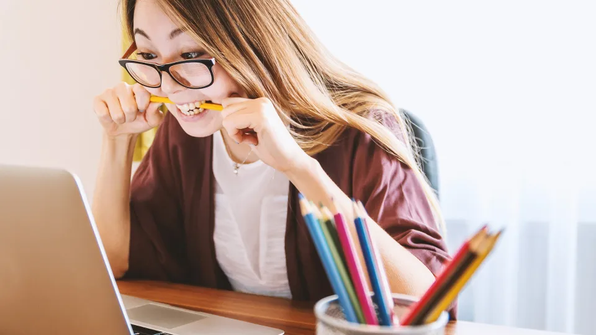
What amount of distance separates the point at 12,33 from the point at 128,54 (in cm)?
174

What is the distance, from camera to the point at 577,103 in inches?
59.8

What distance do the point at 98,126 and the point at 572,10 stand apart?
2052 millimetres

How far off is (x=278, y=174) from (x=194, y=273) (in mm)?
338

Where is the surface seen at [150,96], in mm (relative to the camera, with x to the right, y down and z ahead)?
(-313, -151, 1064)

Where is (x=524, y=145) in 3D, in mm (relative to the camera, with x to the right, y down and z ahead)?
(725, -70, 1600)

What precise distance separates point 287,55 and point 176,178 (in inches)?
18.3

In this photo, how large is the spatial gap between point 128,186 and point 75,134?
1480 mm

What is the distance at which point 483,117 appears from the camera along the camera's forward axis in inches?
65.0

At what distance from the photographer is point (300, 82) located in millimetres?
965

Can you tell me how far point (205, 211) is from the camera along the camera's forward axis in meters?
1.17

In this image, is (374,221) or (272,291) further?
(272,291)

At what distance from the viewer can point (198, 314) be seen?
74cm

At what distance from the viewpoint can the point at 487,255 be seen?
0.29 metres

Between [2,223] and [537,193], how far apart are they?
1.51m

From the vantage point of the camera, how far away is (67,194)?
49cm

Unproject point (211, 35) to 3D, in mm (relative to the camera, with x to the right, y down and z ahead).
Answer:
(-154, -234, 889)

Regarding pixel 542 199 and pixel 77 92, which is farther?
pixel 77 92

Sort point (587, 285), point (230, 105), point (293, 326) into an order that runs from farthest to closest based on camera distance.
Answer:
point (587, 285) > point (230, 105) > point (293, 326)

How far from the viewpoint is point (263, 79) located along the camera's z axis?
0.95m

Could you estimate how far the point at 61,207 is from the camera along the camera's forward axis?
19.4 inches

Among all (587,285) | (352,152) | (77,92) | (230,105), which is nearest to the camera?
(230,105)

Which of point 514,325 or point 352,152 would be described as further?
point 514,325
